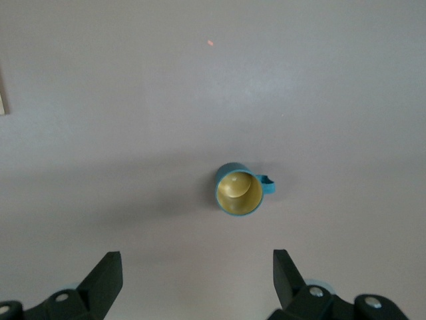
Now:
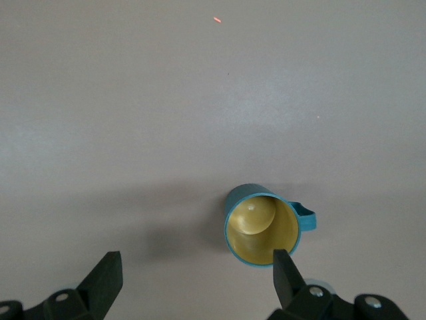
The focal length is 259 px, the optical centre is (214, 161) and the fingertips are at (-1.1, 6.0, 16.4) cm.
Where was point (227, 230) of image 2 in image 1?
[217, 194]
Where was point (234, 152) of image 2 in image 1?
[222, 139]
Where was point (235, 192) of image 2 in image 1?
[223, 168]
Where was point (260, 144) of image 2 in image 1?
[241, 134]
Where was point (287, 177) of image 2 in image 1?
[260, 157]
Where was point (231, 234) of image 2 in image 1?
[220, 197]
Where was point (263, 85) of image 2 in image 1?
[243, 92]
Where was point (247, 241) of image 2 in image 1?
[231, 202]
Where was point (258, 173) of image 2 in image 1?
[239, 155]
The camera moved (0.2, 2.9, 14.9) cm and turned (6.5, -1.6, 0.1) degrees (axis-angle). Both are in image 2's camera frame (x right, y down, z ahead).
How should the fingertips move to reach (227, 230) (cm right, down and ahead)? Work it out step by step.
Same point in image 1: (217, 194)
Lens distortion: small
Without the rotation = (217, 194) rotated by (-6.5, 1.6, -0.1) degrees = (224, 224)
Parallax in y = 224 - 230 = -6 px, too small to triangulate
Depth by eye ~ 28.2 cm
Right of the camera = (x - centre x) * depth / focal length = (227 - 214) * 28.2 / 259 = 1.4 cm
Down from the camera = (y - centre y) * depth / focal length = (230 - 161) * 28.2 / 259 = 7.5 cm
Offset = (right, down, depth) - fingertips = (1.4, 7.5, 28.2) - (-1.1, 6.0, 16.4) = (2.5, 1.5, 11.8) cm
Would the fingertips close on that exact spot? no
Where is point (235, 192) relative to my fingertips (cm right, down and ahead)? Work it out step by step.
Same point in image 1: (223, 168)
Lens distortion: small
Without the rotation = (223, 168) rotated by (-6.5, 1.6, -0.1) degrees = (230, 198)
Parallax in y = 198 - 192 = 6 px, too small to triangulate
Depth by eye ~ 34.2 cm
Right of the camera = (x - centre x) * depth / focal length = (235 - 214) * 34.2 / 259 = 2.8 cm
Down from the camera = (y - centre y) * depth / focal length = (192 - 161) * 34.2 / 259 = 4.1 cm
Offset = (right, down, depth) - fingertips = (2.8, 4.1, 34.2) - (-1.1, 6.0, 16.4) = (3.9, -1.9, 17.8) cm
Would the fingertips close on that exact spot? no
